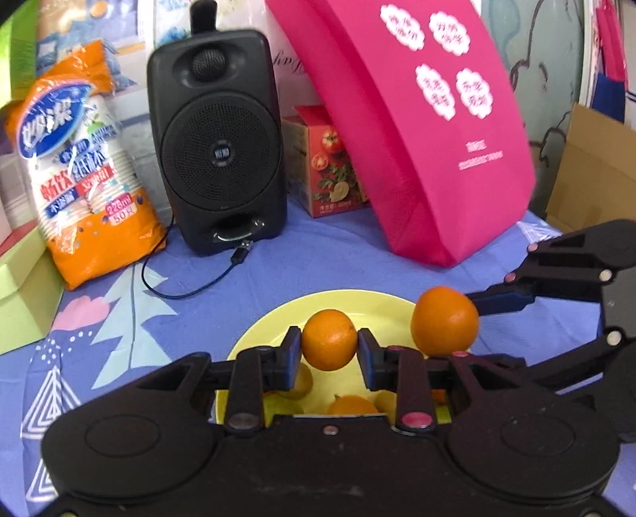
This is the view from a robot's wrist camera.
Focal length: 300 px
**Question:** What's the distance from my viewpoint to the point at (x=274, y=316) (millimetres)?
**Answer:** The point at (x=274, y=316) sits about 226 mm away.

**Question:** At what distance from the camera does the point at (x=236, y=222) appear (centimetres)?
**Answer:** 30.8 cm or so.

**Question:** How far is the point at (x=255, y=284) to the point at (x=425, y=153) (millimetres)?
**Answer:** It's about 201 mm.

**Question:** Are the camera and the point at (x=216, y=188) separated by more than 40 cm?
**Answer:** no

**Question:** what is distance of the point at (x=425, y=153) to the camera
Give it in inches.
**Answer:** It's roughly 9.9 in from the lens.

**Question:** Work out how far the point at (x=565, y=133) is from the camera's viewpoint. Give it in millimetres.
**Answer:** It's about 826 mm away.

